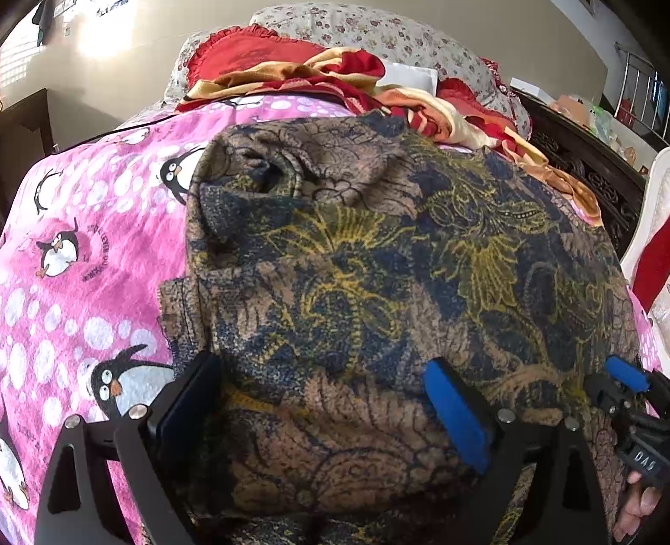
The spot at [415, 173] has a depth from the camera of 16 cm.
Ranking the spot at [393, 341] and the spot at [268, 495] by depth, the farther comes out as the spot at [393, 341].
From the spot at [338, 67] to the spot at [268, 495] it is 36 cm.
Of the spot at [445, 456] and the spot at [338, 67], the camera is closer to the spot at [445, 456].
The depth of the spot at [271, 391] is 9 cm.
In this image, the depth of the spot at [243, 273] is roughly 11 cm.
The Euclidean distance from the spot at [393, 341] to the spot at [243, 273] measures 7 cm.
